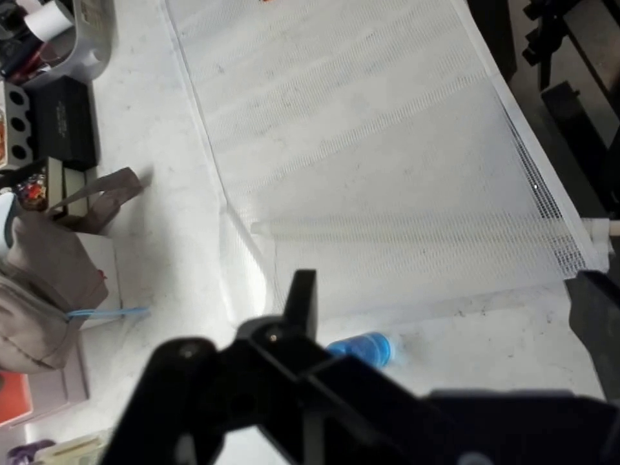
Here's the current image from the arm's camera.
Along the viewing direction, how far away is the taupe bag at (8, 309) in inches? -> 16.3 inches.
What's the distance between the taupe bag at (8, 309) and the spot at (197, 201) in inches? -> 7.5 inches.
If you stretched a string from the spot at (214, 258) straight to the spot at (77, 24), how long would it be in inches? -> 12.7 inches.
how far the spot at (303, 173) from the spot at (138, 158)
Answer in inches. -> 8.4 inches.
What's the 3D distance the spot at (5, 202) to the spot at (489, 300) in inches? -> 18.9 inches.
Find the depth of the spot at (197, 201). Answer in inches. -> 20.4 inches.
